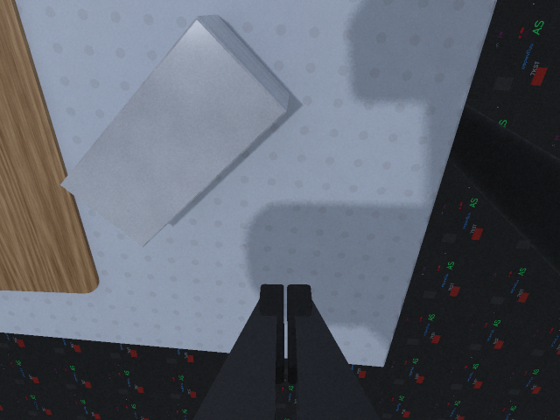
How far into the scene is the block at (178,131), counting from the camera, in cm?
16.5 cm.
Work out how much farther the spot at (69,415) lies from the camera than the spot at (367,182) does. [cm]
161.2 cm.
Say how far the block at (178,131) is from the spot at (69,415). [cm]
221.1 cm.
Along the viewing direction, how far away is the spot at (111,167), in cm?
17.5 cm.
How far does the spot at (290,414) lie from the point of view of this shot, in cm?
172.5 cm.
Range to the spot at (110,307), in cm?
27.4 cm.
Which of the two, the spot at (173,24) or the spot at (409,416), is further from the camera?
The spot at (409,416).
